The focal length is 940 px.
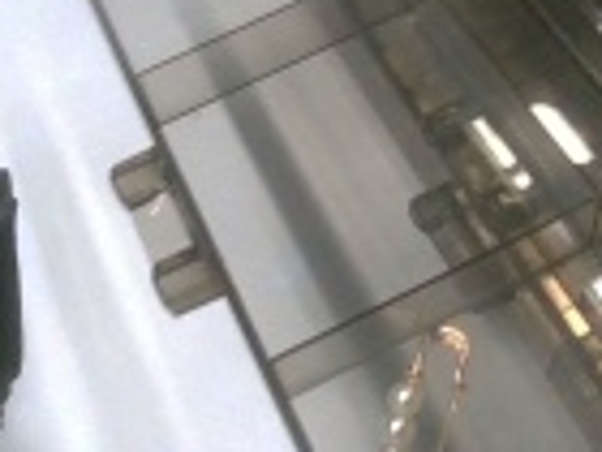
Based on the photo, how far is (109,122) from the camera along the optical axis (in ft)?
0.971

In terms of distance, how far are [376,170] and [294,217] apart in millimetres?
28

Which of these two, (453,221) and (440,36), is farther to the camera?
(453,221)

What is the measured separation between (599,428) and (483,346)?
0.117ft

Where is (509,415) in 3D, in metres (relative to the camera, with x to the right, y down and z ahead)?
(0.051, 0.046, 0.235)

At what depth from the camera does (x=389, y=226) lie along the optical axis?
0.266 metres

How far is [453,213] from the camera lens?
0.792 ft

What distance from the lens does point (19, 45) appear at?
31.7cm

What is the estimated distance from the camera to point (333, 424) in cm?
23.8

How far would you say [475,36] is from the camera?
0.634ft

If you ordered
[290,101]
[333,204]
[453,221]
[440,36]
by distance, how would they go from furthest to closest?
[290,101]
[333,204]
[453,221]
[440,36]

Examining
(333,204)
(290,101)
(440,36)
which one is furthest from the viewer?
(290,101)

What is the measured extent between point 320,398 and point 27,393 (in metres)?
0.078

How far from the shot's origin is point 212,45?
0.194 meters

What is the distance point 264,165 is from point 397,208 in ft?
0.140

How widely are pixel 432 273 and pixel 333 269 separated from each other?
0.027 m

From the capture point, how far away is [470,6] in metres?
0.192

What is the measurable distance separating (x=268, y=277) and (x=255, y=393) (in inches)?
1.33

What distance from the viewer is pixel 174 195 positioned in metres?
0.173

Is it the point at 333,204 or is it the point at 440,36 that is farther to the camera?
the point at 333,204

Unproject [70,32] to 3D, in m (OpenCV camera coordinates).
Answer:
(-0.079, -0.067, 0.318)

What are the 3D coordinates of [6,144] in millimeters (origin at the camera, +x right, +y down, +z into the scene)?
(-94, -26, 295)
